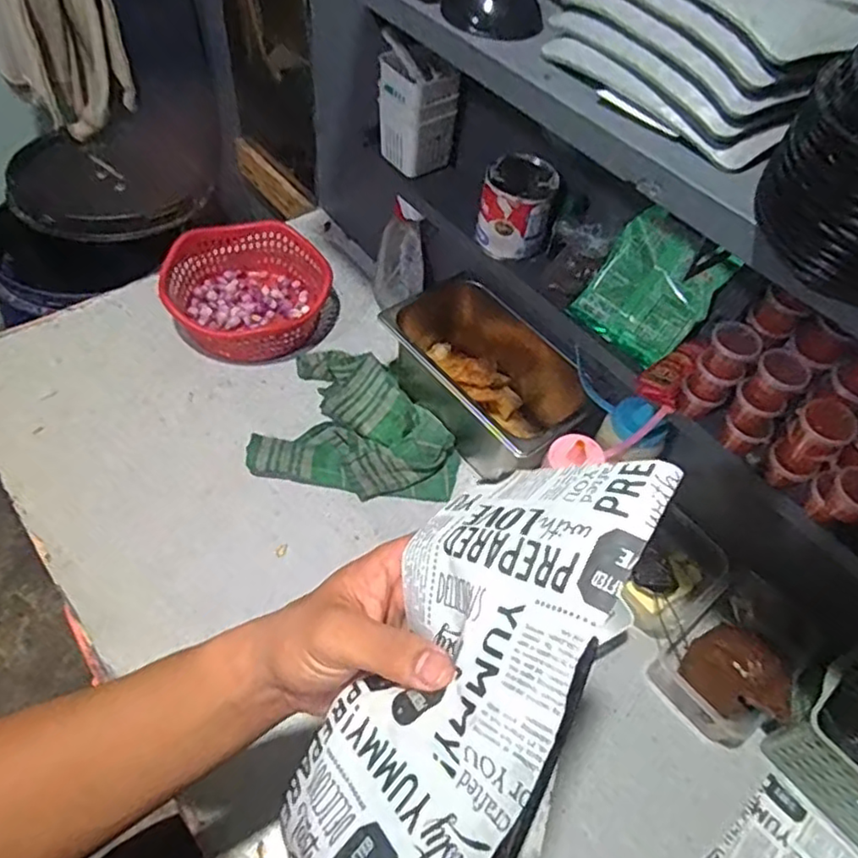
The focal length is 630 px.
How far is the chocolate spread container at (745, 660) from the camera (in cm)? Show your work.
Edge pixels: (803, 611), (692, 727)
Real span ≈ 17.1 cm
Span in pixels = √((803 - 692)² + (727 - 611)²) = 161 px
Depth = focal length · real span / span in pixels = 630 · 17.1 / 161 = 66.9 cm
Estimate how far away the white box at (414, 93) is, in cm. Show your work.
Edge pixels: (419, 45), (414, 178)
Real span ≈ 15.3 cm
Span in pixels = √((419 - 414)² + (178 - 45)²) = 133 px
Depth = focal length · real span / span in pixels = 630 · 15.3 / 133 = 72.5 cm
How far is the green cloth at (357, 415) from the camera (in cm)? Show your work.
Edge pixels: (245, 458), (460, 458)
Real span ≈ 28.0 cm
Span in pixels = 460 - 245 = 215 px
Depth = focal length · real span / span in pixels = 630 · 28.0 / 215 = 82.0 cm
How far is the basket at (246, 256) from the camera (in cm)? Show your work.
Edge pixels: (158, 290), (332, 290)
Real span ≈ 25.5 cm
Span in pixels = 332 - 158 = 174 px
Depth = focal length · real span / span in pixels = 630 · 25.5 / 174 = 92.3 cm
